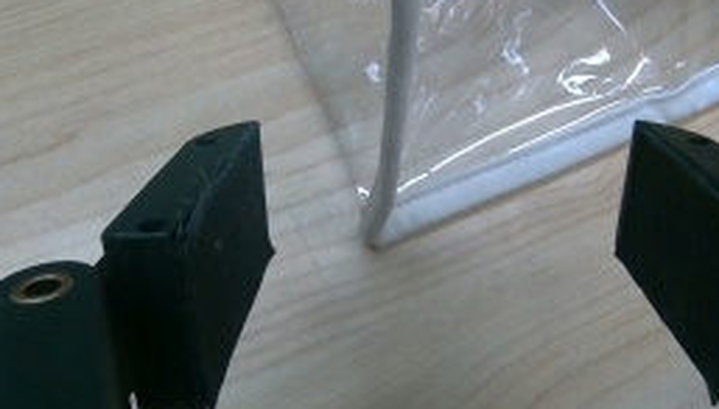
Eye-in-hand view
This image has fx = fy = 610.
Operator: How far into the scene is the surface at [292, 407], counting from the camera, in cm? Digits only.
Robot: 14.0
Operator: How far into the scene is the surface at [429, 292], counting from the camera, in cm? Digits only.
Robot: 15.1
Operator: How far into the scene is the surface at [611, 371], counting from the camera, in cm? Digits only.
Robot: 14.1
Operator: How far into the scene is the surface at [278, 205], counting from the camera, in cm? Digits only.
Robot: 16.3
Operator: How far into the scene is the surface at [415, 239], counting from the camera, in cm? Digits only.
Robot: 15.8
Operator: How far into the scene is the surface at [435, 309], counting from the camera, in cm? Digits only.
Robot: 14.9
